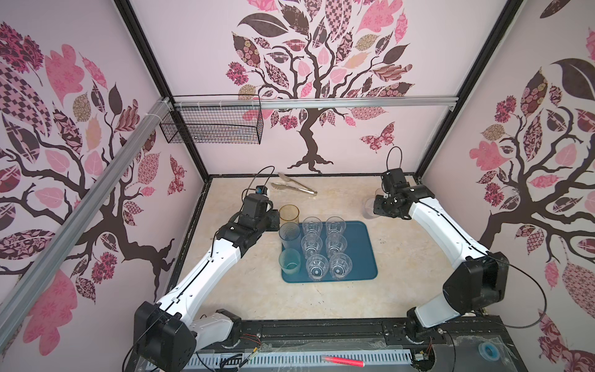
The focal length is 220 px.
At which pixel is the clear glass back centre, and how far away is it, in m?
(340, 265), 0.898 m
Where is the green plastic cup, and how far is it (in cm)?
(289, 259), 86.8 cm
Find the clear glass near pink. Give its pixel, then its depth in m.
(311, 225), 1.011 m
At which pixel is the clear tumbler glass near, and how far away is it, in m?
(334, 243), 0.945 m
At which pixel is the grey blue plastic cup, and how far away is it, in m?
(289, 233), 0.921 m
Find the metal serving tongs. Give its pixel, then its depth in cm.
(282, 175), 118.9 cm
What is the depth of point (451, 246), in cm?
48.0
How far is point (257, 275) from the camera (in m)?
0.892
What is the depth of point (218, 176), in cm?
126.0
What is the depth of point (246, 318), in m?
0.796
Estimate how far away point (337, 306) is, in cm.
81.7
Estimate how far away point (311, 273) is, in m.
0.884
